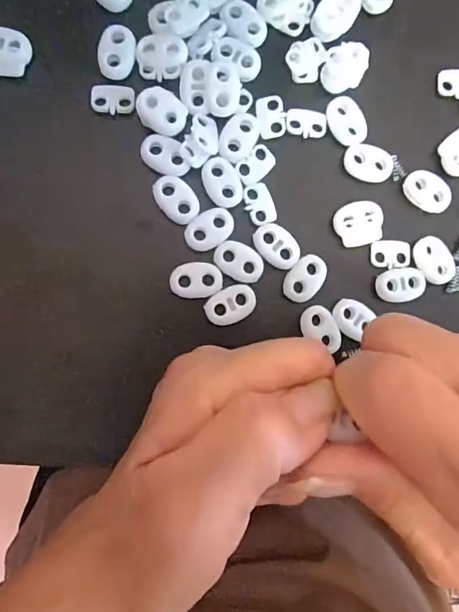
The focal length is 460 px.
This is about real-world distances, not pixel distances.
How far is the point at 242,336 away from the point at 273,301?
0.02m

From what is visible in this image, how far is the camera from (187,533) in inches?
4.51

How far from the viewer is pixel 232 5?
0.663 feet

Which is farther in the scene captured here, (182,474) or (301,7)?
(301,7)

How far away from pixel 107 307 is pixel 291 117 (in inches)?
5.34

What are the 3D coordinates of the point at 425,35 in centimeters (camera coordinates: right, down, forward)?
(9.4, -12.9, 21.8)

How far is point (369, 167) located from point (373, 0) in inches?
3.01

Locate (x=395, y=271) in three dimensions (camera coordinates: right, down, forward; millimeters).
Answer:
(75, -15, 207)

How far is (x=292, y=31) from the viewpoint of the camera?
208 mm

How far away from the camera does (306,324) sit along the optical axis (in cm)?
20.3

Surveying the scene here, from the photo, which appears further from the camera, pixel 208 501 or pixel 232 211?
pixel 232 211

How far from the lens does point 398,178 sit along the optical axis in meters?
0.21

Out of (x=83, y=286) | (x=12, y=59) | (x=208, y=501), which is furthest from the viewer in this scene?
(x=83, y=286)

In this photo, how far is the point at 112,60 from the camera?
0.646 ft

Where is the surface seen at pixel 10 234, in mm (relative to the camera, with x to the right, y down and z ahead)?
(-102, -33, 213)

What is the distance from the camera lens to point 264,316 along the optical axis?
203 mm

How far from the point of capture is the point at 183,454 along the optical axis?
0.399ft

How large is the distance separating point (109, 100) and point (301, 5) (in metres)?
0.10

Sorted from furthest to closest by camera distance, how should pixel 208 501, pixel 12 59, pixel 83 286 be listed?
pixel 83 286 → pixel 12 59 → pixel 208 501

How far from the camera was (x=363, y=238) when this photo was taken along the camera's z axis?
20.8cm

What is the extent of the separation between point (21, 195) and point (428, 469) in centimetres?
20.1

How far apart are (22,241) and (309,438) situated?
166 mm

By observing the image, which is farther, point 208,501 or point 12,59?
point 12,59
